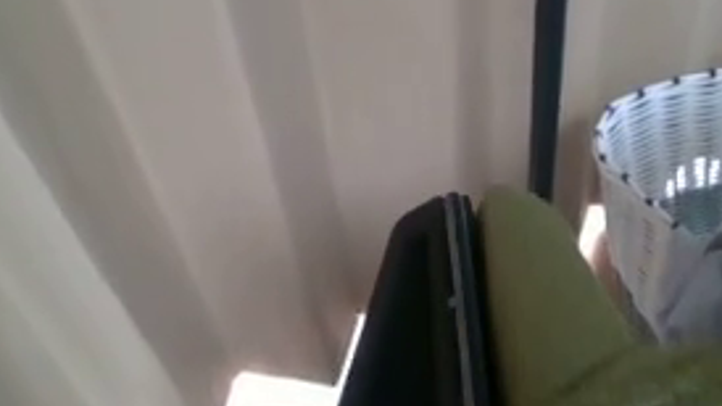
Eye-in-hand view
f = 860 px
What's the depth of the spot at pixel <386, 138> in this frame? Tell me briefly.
About 35.7 inches.

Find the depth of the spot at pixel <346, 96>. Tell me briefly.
The depth is 33.4 inches.

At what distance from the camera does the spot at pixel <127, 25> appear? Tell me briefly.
About 27.2 inches from the camera.

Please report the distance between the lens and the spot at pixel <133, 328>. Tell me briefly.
About 33.8 inches.

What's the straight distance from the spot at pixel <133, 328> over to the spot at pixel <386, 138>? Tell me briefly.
My estimate is 12.6 inches.

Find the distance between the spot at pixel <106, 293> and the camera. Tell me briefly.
Roughly 32.1 inches.

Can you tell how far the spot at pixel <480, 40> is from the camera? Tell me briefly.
Close to 34.0 inches.

